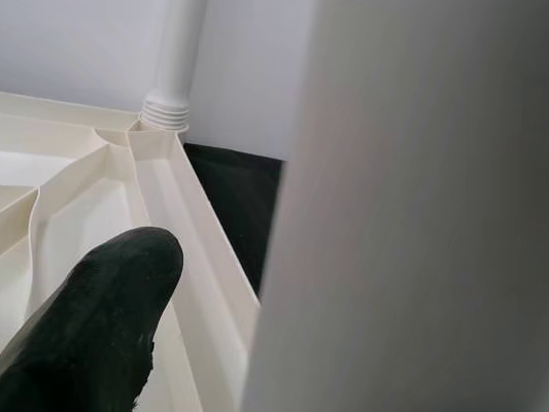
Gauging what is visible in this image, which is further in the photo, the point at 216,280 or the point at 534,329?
the point at 216,280

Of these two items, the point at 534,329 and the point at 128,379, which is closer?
the point at 128,379

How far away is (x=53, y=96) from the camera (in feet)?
1.236

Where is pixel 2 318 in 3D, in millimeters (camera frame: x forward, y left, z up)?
(197, 131, -54)

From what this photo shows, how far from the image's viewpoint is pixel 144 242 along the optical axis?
0.290 ft

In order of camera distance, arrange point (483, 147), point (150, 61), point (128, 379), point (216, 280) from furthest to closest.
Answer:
point (150, 61) → point (216, 280) → point (483, 147) → point (128, 379)

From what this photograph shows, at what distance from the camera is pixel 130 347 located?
70 mm

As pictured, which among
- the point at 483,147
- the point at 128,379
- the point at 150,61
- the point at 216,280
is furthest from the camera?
the point at 150,61

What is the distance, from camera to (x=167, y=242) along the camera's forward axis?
95 millimetres

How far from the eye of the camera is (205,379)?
0.684ft

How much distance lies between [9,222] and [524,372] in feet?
0.866

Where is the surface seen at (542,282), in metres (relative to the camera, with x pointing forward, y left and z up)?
(0.096, -0.061, -0.017)

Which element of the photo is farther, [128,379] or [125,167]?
[125,167]

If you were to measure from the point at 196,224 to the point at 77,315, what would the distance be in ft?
0.863

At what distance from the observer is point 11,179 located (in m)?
0.292

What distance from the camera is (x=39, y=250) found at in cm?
24.1

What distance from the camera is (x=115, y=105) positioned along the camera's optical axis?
38.7 centimetres

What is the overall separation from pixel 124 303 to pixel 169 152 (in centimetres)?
34.2

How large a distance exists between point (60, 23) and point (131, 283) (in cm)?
37.0

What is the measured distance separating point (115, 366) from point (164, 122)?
1.161 ft

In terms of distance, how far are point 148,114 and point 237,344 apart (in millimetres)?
250

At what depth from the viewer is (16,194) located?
27.0cm

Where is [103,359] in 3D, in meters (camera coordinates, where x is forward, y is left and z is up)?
(0.063, 0.026, -0.023)
